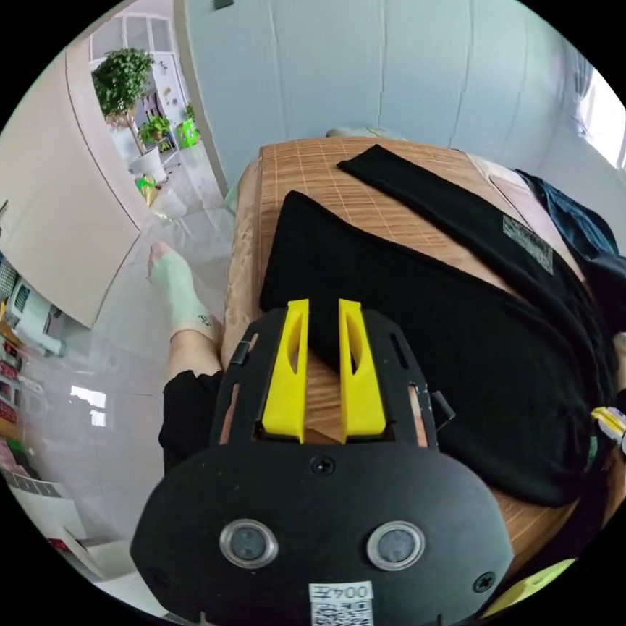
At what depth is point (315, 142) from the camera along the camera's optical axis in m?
0.757

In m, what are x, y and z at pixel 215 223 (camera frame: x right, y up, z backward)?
(-1.143, 1.017, -2.087)

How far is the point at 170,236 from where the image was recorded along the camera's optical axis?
6.863 ft

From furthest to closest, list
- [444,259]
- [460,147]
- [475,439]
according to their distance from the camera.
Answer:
[460,147]
[444,259]
[475,439]

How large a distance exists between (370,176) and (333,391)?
0.716 m

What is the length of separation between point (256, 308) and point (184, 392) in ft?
0.744

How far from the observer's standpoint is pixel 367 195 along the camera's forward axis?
1.954 ft

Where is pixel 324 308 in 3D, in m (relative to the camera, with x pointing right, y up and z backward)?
(0.024, 0.009, -0.417)

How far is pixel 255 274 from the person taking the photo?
18.94 inches

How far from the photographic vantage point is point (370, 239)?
1.628 feet

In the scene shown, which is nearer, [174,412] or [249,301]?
[174,412]

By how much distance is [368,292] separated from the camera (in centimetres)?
43.0

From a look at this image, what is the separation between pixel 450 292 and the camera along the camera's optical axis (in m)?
0.420

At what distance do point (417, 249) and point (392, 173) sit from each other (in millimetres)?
401

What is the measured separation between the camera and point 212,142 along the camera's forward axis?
1322 mm

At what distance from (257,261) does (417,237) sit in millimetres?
451

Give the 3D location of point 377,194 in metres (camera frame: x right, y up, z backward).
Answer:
(0.214, 0.400, -0.597)

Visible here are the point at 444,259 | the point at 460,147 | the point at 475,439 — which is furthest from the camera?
the point at 460,147

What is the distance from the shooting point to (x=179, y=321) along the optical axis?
0.429m

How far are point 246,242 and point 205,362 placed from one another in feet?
1.098

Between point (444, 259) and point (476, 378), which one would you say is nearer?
point (476, 378)

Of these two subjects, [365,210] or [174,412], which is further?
[365,210]

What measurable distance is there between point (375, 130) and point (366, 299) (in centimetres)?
157.4
